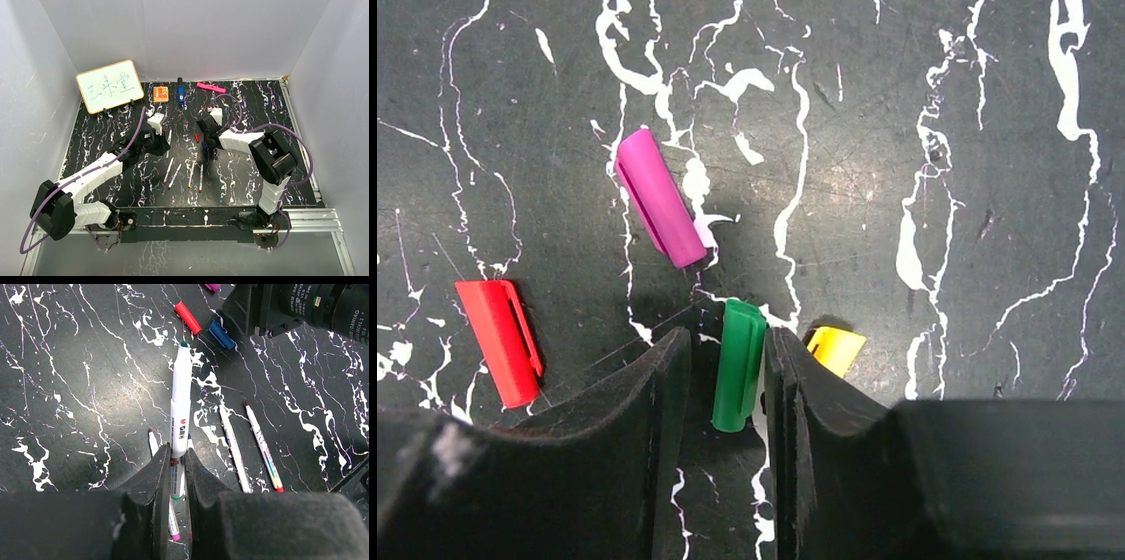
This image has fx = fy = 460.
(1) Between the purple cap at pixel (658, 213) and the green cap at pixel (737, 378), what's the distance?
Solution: approx. 0.057 metres
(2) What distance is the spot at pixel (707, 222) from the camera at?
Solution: approx. 0.148 metres
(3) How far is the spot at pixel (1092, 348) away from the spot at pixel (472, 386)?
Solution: approx. 0.216 metres
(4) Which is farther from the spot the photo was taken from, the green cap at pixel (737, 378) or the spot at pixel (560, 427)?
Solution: the green cap at pixel (737, 378)
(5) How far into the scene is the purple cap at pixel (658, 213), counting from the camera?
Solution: approx. 0.138 metres
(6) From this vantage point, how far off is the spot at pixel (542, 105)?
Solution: approx. 0.140 metres
